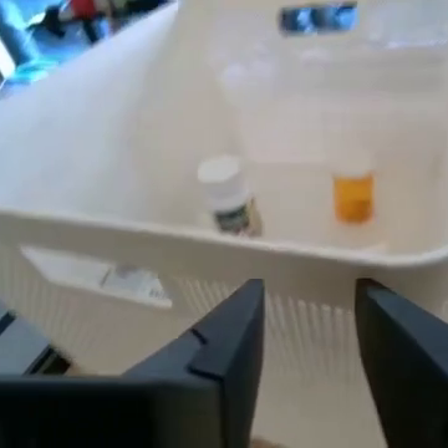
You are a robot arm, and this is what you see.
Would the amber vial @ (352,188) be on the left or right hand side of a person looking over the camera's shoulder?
right
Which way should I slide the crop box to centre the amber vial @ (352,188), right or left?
right
